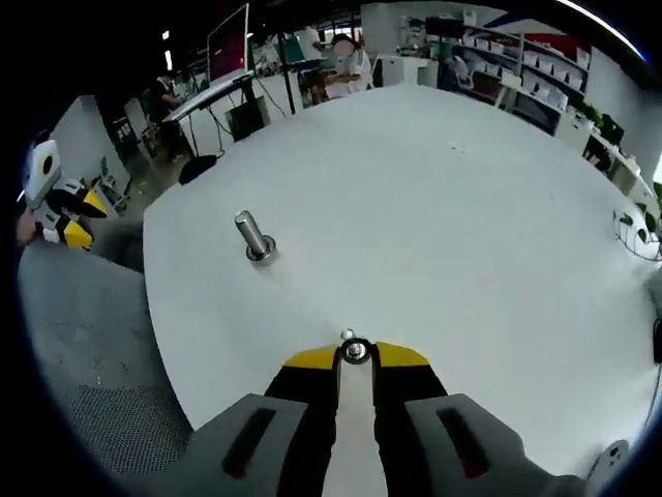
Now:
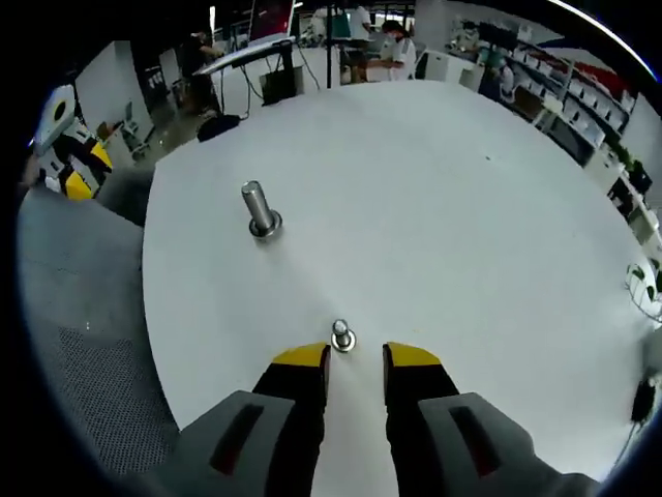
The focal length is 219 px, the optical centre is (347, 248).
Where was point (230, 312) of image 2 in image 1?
[242, 335]
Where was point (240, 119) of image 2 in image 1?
[217, 157]
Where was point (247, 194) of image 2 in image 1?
[241, 223]
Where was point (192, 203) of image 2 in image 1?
[187, 242]
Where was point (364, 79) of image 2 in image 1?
[325, 97]
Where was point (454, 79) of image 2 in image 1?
[412, 79]
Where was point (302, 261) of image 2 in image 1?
[301, 276]
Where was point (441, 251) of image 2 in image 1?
[426, 242]
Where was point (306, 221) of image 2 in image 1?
[298, 239]
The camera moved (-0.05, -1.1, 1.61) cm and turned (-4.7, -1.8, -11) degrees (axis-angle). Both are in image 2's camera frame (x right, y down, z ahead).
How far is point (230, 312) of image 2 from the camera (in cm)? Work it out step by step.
In image 1: (242, 335)
Lens distortion: too large to triangulate
Depth by eye ≈ 18.4 cm
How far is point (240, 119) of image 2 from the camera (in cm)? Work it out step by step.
In image 1: (217, 157)
Lens distortion: too large to triangulate
Depth by eye ≈ 42.1 cm
